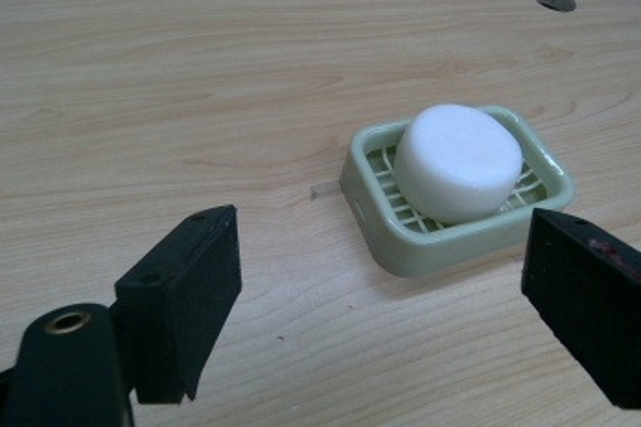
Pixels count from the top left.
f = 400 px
The white soap puck at [457, 162] measures 64 mm across.
The depth of the worktop at [139, 98] is 266 mm.
The depth of the white soap puck at [457, 162] is 202 mm.
The green slatted dish at [371, 177] and the white soap puck at [457, 162] sit about 45 mm from each other.
